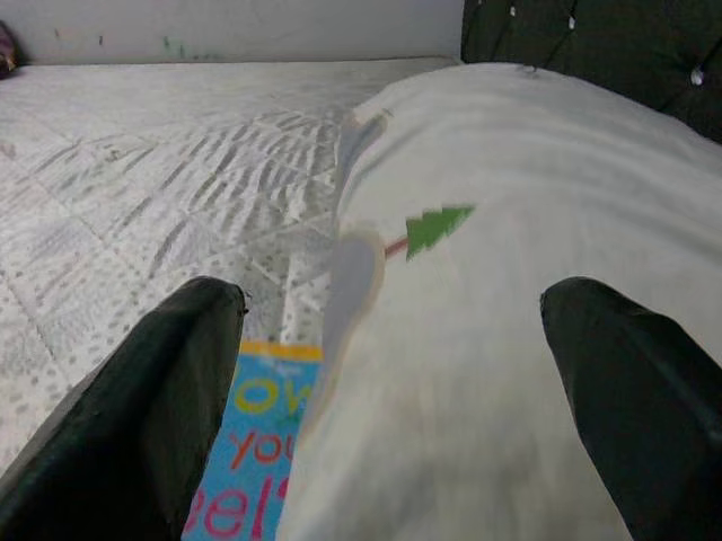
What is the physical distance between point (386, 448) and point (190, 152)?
67.4 cm

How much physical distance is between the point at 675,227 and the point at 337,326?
6.84 inches

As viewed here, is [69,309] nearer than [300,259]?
Yes

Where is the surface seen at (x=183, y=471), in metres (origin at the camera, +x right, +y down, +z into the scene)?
(-0.027, 0.032, 0.071)

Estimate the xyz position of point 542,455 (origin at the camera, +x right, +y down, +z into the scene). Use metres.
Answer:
(0.069, 0.072, 0.174)

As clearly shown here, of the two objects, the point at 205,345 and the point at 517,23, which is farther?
the point at 517,23

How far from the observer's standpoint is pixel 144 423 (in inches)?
2.34

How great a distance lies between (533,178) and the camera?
0.254 meters

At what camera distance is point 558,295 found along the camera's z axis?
0.323 feet

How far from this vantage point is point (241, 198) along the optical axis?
0.610 m

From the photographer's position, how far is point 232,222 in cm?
55.6

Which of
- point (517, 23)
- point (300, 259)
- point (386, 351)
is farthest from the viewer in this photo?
point (517, 23)

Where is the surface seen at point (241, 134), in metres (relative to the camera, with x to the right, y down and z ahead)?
(-0.208, -0.232, 0.805)

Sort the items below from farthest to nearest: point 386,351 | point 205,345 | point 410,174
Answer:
point 410,174 → point 386,351 → point 205,345

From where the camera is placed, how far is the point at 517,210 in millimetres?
240

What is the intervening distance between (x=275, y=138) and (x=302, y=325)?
479mm

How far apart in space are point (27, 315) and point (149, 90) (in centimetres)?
81.8

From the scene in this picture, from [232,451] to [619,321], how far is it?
0.912ft

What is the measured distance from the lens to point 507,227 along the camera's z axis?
23.5 centimetres

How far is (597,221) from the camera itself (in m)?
0.221

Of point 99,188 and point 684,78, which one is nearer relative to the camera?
point 684,78

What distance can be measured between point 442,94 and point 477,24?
826mm

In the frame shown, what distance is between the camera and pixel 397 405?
0.637ft
